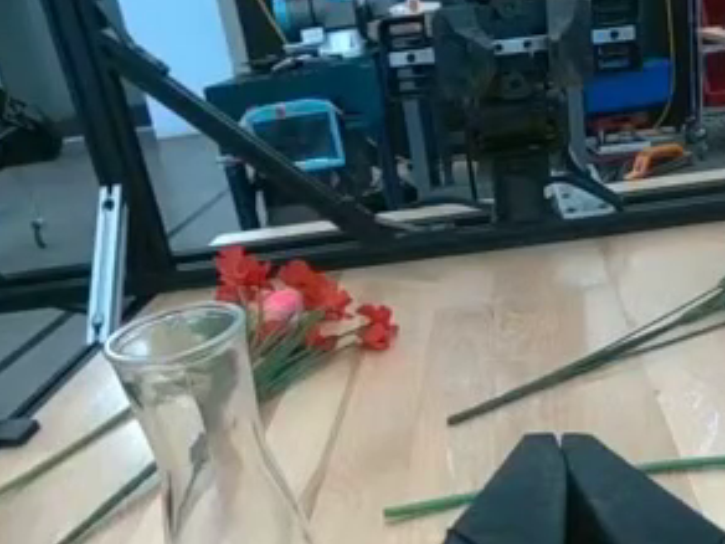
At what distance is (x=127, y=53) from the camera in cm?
73.0

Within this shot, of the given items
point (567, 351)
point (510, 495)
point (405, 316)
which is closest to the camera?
point (510, 495)

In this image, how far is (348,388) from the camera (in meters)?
0.53

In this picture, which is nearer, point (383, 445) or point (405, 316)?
point (383, 445)

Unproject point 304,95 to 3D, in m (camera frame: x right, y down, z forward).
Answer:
(-0.174, -0.569, 2.701)

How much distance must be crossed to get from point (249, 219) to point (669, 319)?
2.53m

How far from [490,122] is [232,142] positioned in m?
0.23

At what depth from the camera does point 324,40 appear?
275.2cm

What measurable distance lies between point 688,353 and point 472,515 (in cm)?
44.3

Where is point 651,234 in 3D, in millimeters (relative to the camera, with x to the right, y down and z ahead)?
(262, -34, 694)

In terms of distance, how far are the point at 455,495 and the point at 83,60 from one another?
531 mm

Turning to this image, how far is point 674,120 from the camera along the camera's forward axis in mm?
4207

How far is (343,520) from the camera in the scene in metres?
0.39

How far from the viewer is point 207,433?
25.8cm

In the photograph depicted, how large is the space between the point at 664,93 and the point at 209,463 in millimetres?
4249

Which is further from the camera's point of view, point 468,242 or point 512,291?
point 468,242

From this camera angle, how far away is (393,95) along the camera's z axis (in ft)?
8.93

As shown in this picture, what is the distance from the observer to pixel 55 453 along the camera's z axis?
527mm

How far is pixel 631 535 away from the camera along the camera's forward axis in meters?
0.07

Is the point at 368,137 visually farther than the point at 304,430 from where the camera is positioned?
Yes

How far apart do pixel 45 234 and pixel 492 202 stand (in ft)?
12.32

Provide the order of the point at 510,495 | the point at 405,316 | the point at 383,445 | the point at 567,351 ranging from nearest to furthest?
the point at 510,495
the point at 383,445
the point at 567,351
the point at 405,316

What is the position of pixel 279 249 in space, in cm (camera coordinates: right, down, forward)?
(-7.7, -2.1, 81.0)
